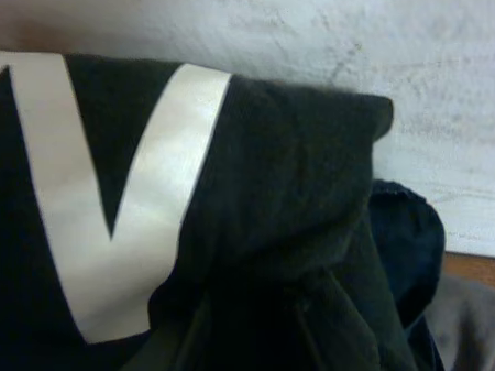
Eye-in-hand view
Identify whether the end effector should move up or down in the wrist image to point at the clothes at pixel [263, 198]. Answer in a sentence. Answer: For pointing at the clothes at pixel [263, 198], the required shift in the wrist image is up.
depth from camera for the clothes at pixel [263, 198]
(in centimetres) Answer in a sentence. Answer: The distance from the camera to the clothes at pixel [263, 198] is 9 cm.
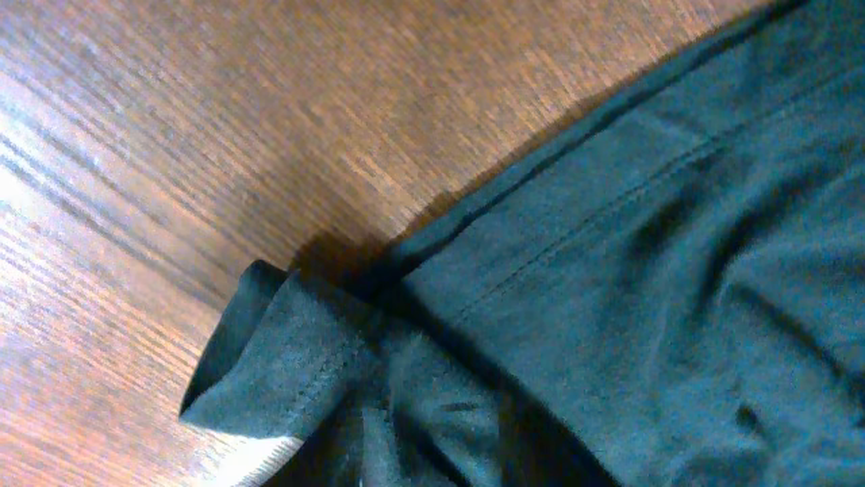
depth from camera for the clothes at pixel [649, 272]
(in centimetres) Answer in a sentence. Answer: The distance from the camera to the clothes at pixel [649, 272] is 14 cm.
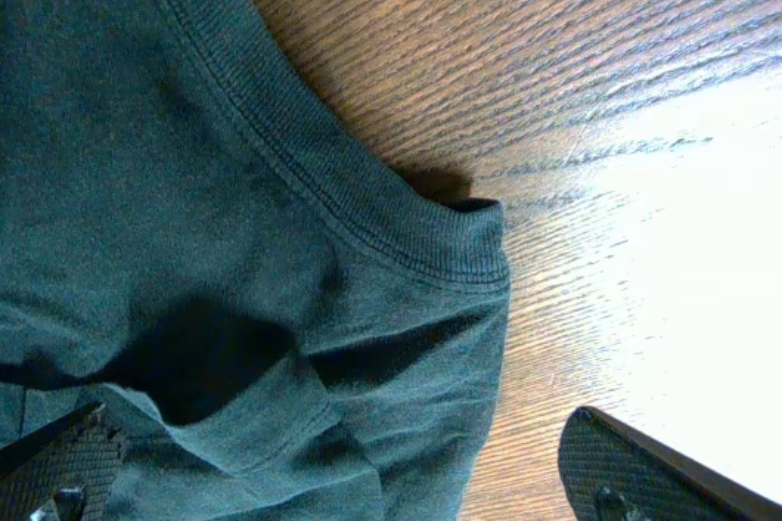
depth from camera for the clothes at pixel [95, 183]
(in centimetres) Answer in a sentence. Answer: The distance from the camera to the clothes at pixel [95, 183] is 14 cm.
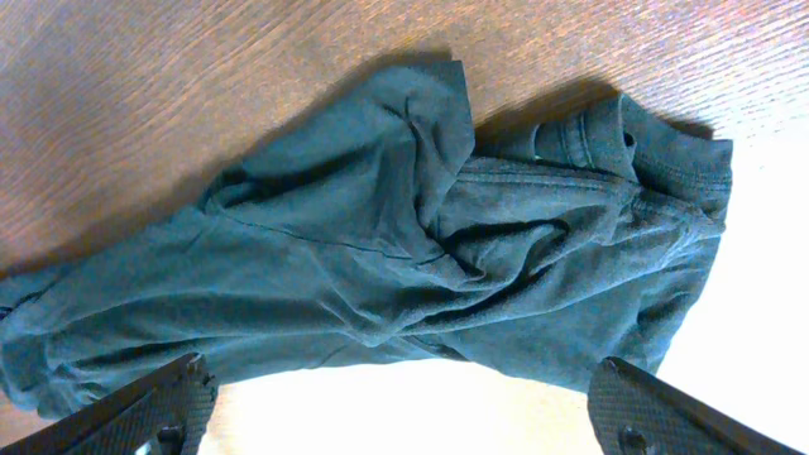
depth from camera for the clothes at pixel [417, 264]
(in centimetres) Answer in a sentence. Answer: The distance from the camera to the clothes at pixel [417, 264] is 22 cm.
